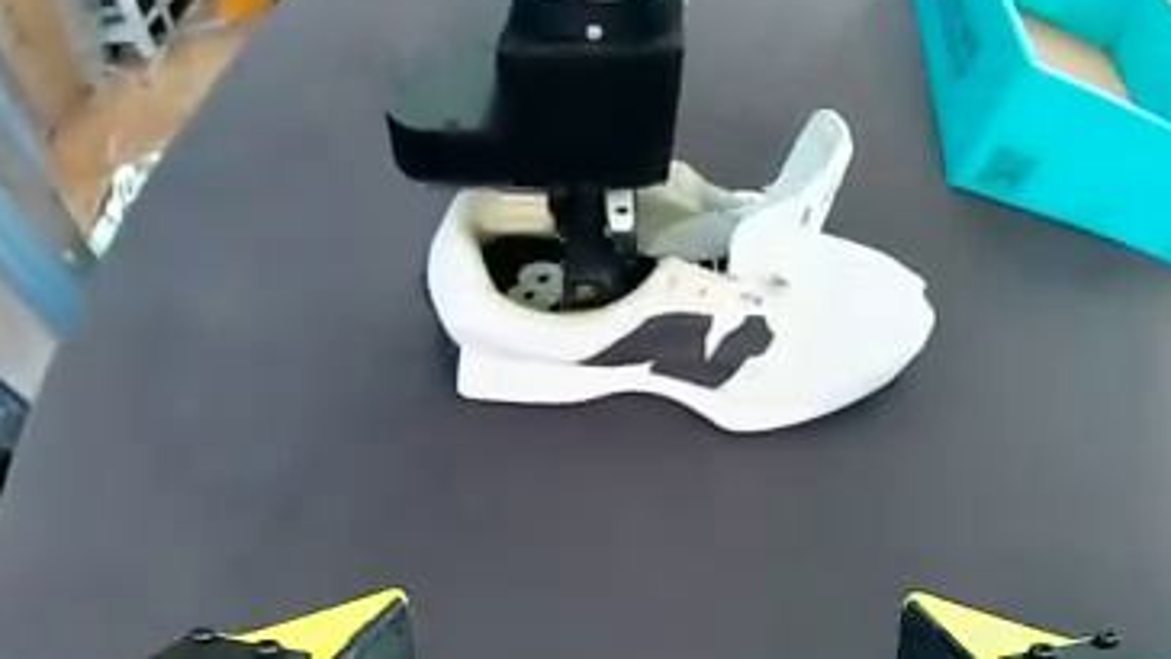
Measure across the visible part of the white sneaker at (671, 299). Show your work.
Real span ≈ 24.5 cm
Edges: (458, 347), (879, 253)
Span in pixels = √((879 - 458)² + (347 - 253)²) = 431 px
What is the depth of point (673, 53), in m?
0.211
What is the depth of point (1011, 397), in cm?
42.3
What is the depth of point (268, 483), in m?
0.340
